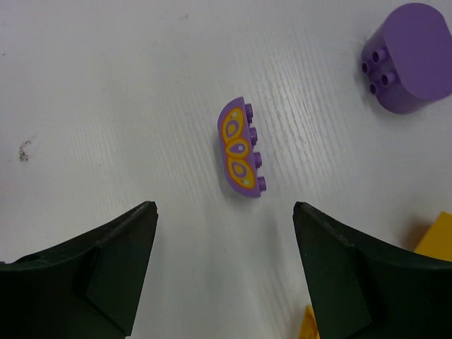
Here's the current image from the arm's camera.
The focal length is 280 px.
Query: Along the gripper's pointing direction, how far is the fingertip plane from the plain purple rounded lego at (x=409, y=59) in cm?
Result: 7.6
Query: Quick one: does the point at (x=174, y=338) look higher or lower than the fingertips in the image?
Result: lower
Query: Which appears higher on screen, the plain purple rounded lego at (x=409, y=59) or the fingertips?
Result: the plain purple rounded lego at (x=409, y=59)
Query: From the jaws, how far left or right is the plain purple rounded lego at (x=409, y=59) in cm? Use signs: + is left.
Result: -11.1
